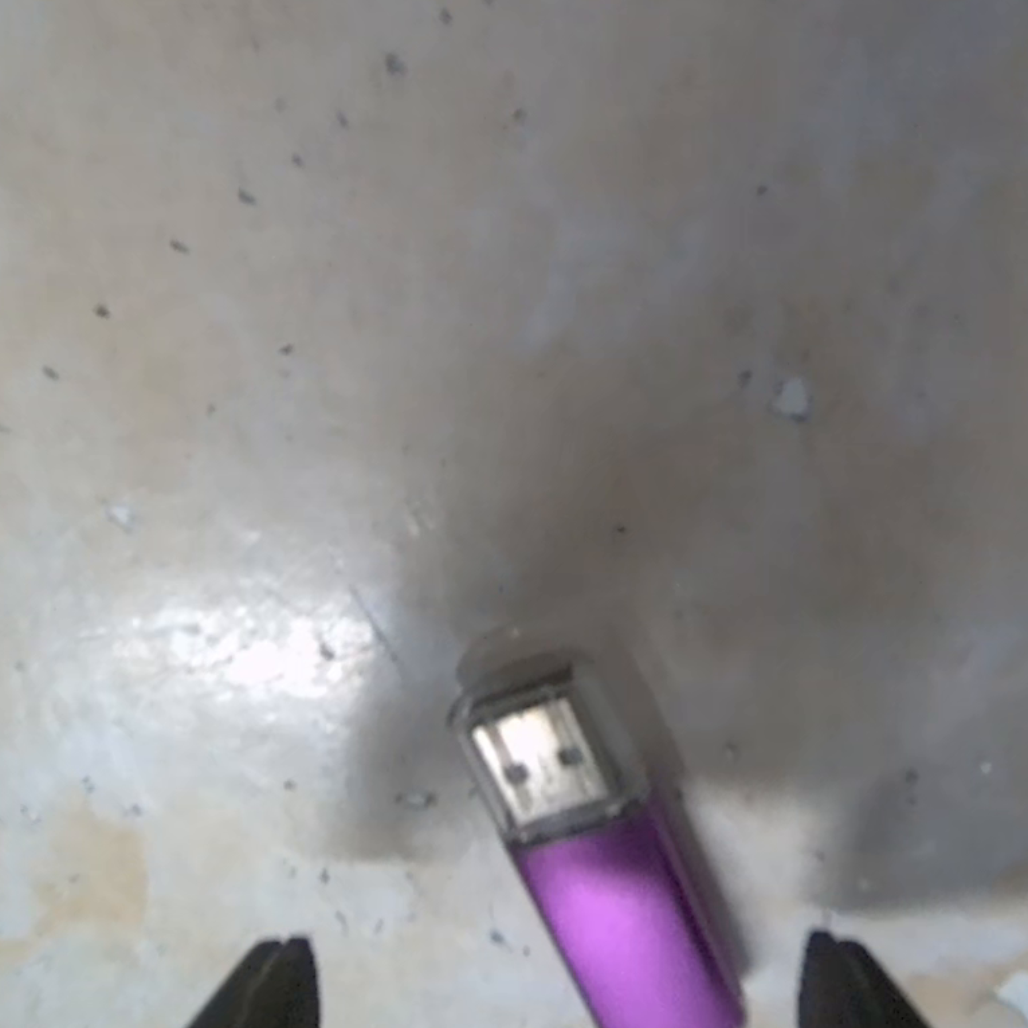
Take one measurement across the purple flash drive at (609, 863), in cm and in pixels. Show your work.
True size ≈ 1.6 cm
Endpoints: (533, 899), (669, 836)
Size in pixels = √((669 − 533)² + (899 − 836)²) = 150 px
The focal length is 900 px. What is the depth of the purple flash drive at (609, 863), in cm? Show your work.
Depth = focal length × true size / size in pixels = 900 × 1.6 / 150 = 9.6 cm
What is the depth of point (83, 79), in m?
0.08
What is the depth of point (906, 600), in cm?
9.1
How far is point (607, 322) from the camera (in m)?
0.09
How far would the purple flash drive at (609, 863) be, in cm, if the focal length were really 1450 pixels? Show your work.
Depth = focal length × true size / size in pixels = 1450 × 1.6 / 150 = 15.5 cm
